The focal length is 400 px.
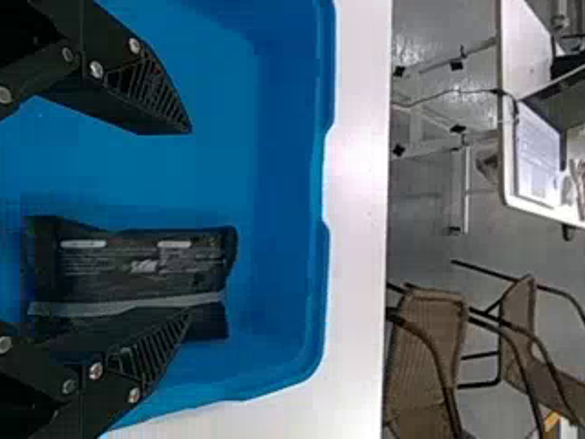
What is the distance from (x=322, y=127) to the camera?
0.326 m

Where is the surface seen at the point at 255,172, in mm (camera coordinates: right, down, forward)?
(-33, -42, 361)

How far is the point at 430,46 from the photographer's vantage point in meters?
2.058

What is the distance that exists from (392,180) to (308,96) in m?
1.531

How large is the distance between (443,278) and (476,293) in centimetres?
41.5

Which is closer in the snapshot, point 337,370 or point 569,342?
point 337,370

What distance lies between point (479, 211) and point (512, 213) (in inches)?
22.04

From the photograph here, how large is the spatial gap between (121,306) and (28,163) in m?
0.103

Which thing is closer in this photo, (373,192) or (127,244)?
(127,244)

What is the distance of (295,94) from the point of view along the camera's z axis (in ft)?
1.121

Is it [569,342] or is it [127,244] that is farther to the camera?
[569,342]

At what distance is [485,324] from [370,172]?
3.611 ft

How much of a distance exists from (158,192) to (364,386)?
12.87 inches

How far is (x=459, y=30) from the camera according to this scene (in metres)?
2.270

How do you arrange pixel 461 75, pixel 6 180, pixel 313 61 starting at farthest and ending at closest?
pixel 461 75 > pixel 313 61 > pixel 6 180

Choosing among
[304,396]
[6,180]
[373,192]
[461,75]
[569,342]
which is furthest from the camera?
[569,342]

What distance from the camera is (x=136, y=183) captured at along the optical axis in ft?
0.960

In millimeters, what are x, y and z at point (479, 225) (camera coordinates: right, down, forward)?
(1158, 40, 2361)

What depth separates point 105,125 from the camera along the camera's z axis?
280 millimetres

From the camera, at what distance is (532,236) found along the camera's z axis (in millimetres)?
3002

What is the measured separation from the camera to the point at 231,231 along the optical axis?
1.050 ft

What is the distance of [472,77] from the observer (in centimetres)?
235.5

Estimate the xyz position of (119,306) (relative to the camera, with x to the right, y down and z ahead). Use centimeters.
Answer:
(-10.7, 5.4, 25.6)
